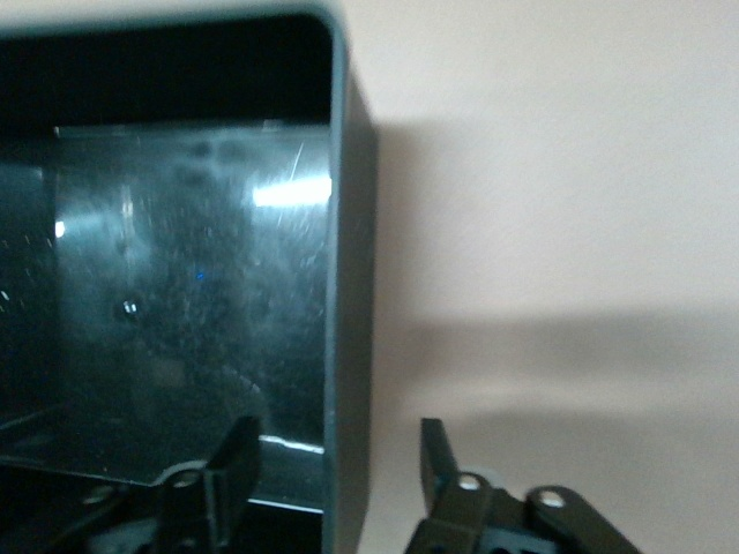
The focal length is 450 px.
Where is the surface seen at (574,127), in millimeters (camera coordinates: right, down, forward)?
(103, -77, 226)

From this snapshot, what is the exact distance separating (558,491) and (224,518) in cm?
8.6

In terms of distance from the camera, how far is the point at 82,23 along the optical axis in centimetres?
15.1

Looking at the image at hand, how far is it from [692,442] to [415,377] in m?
0.141

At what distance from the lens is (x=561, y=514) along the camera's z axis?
0.100 m

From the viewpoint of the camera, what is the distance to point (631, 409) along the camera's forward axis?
226mm

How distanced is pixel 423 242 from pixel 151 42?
0.497ft

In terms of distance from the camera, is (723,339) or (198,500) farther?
(723,339)

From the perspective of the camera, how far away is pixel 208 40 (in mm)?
157

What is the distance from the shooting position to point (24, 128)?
0.923ft

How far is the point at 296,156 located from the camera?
0.252 meters

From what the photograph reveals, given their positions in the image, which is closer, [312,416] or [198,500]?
[198,500]

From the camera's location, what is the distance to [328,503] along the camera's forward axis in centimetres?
14.4

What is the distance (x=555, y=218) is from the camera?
22.9 cm

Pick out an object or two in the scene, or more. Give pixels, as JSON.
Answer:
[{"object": "box wall", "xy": [346, 289]}]

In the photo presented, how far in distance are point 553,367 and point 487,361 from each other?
34 mm

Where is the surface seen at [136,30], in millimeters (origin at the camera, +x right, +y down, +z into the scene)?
(-80, -85, 151)

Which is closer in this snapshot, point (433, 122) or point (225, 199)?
point (433, 122)
